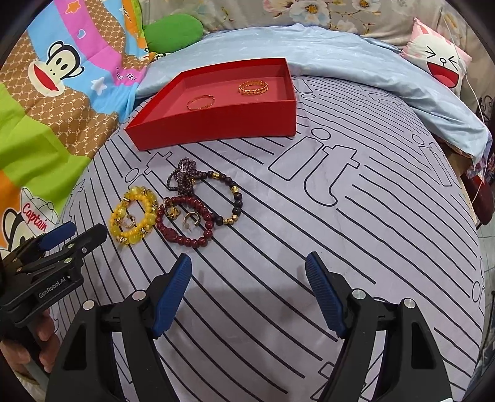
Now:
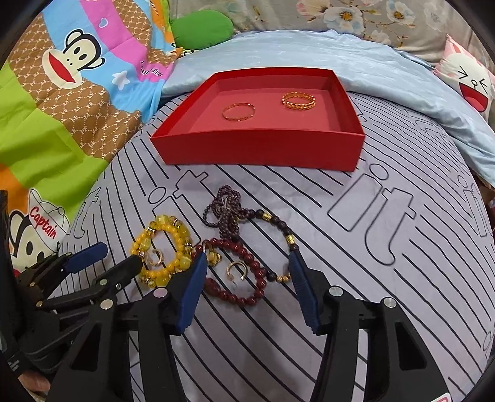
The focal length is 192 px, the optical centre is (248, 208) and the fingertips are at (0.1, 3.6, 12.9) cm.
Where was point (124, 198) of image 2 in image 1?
[105, 183]
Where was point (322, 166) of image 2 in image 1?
[265, 134]
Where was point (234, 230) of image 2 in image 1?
[188, 186]
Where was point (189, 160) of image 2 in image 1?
[158, 144]
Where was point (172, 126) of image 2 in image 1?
[144, 118]
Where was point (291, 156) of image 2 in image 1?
[239, 129]
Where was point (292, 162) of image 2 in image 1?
[240, 134]
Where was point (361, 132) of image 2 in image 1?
[293, 99]
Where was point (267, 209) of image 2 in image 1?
[216, 170]
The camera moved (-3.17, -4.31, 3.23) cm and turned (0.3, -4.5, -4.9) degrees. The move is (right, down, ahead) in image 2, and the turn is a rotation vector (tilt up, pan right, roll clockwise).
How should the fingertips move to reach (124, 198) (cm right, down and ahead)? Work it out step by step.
Same point in image 1: (105, 183)
Lens distortion: too large to triangulate
Depth ≈ 22.3 cm
Right of the camera ≈ -17.1 cm
Down from the camera ≈ -1.3 cm
From the fingertips = (right, down, depth) - fingertips = (-17.1, -1.3, 22.3) - (0.1, 3.6, 12.9) = (-17.2, -4.9, 9.4) cm
Between the fingers? no
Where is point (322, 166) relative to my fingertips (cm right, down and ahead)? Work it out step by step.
Same point in image 1: (265, 134)
Lens distortion: too large to triangulate
Depth ≈ 18.7 cm
Right of the camera ≈ 7.7 cm
Down from the camera ≈ -4.4 cm
From the fingertips = (right, down, depth) - fingertips = (7.7, -4.4, 18.7) - (0.1, 3.6, 12.9) = (7.6, -8.0, 5.8) cm
Between the fingers? no
